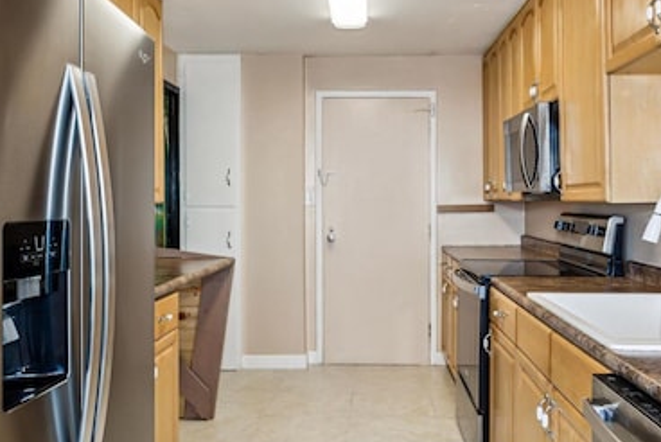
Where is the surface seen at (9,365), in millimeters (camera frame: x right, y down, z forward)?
(-574, 260, 1250)

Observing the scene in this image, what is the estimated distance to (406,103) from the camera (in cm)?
480

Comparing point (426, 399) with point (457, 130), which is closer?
point (426, 399)

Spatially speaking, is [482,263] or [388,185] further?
[388,185]

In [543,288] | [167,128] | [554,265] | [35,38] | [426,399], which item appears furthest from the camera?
[167,128]

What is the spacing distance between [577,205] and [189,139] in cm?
270

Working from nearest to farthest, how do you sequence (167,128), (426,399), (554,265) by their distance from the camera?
1. (554,265)
2. (426,399)
3. (167,128)

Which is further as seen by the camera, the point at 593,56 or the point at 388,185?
the point at 388,185

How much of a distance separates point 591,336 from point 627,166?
0.99 metres

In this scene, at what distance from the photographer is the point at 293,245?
4.81 meters

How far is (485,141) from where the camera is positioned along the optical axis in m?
4.65

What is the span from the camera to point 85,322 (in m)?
1.42

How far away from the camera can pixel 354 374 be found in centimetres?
462

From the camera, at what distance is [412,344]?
15.9 ft

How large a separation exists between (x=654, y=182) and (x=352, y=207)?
277 cm

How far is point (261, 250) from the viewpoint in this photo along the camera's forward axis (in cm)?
483

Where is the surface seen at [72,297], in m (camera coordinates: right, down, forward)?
(-0.52, 0.15, 1.39)

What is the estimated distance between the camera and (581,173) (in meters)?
2.52

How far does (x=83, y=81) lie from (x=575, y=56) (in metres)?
1.89

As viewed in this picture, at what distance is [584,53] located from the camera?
245cm

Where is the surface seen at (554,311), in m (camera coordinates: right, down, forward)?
(0.62, 0.25, 1.82)

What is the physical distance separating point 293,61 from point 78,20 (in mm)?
3442

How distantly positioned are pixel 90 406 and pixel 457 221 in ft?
12.1
